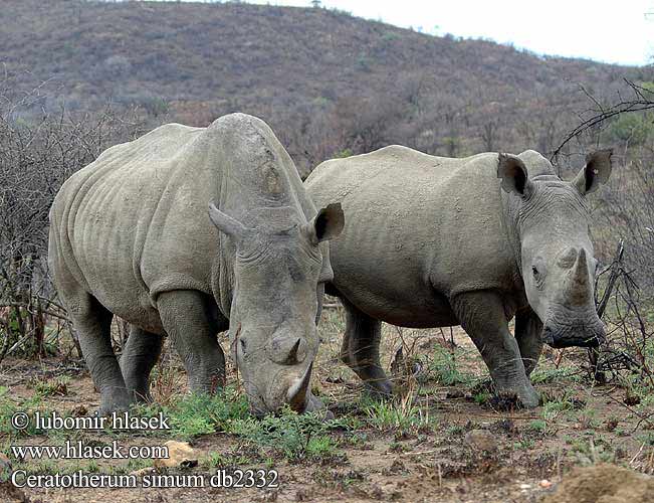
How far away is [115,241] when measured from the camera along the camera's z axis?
13.7m

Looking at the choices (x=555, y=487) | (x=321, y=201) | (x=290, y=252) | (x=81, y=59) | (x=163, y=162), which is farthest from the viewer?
(x=81, y=59)

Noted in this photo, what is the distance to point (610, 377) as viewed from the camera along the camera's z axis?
1560cm

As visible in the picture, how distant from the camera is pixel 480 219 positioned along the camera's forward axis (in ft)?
45.7

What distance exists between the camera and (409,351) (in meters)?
14.7

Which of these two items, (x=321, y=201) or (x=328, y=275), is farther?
(x=321, y=201)

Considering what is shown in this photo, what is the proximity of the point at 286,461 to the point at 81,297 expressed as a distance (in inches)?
211

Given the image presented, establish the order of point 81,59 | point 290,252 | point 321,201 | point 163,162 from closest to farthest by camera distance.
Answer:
point 290,252, point 163,162, point 321,201, point 81,59

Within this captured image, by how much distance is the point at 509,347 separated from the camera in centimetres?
1388

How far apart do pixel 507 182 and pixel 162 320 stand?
8.19 ft

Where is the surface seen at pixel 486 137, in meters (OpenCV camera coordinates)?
(4.31, -3.07, 54.59)

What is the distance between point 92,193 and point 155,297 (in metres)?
2.47

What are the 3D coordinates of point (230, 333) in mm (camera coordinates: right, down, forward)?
(-542, 460, 11383)

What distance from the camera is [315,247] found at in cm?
1154

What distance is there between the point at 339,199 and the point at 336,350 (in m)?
3.94

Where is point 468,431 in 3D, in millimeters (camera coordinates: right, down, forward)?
(813, 1029, 11617)

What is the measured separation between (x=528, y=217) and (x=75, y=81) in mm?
60335

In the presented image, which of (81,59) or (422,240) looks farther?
(81,59)

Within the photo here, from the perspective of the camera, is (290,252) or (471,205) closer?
(290,252)

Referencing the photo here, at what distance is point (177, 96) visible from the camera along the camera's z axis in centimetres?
7406

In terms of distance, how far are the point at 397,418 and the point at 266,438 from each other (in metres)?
1.65

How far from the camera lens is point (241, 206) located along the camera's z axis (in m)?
11.9

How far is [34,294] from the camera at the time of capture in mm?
18937
